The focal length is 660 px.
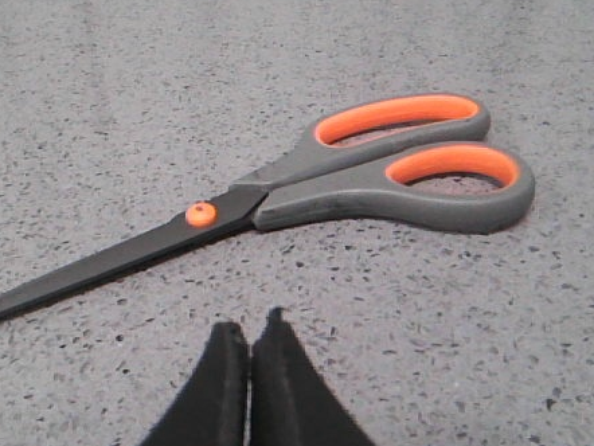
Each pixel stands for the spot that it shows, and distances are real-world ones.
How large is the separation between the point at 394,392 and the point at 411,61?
196mm

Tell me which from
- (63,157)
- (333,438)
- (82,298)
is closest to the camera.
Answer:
(333,438)

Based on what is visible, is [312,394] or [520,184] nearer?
[312,394]

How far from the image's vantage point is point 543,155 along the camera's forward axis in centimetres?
25.4

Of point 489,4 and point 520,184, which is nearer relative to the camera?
point 520,184

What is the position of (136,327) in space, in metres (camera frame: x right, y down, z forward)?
(-0.044, 0.029, 0.182)

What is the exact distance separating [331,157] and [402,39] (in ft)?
0.45

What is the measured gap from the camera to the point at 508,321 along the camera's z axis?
18.6 cm

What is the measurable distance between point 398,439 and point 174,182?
123 mm

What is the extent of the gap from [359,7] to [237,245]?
22.0 cm

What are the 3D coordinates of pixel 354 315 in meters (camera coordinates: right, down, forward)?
(0.016, 0.025, 0.187)

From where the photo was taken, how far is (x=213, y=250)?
0.683 ft

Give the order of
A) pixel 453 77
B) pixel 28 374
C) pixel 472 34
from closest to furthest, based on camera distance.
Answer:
pixel 28 374 < pixel 453 77 < pixel 472 34

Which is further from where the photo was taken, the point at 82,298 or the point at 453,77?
the point at 453,77

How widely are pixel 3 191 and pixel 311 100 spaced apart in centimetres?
13.2

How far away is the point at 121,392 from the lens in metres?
0.17

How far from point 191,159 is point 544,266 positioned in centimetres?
12.8

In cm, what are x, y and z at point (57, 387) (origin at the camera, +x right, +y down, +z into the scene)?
(-6.0, 4.1, 16.6)

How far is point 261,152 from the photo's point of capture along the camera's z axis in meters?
0.26

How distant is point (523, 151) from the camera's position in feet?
0.84

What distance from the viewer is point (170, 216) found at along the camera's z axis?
0.22 metres

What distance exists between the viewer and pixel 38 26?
14.05 inches

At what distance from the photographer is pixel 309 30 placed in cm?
35.1
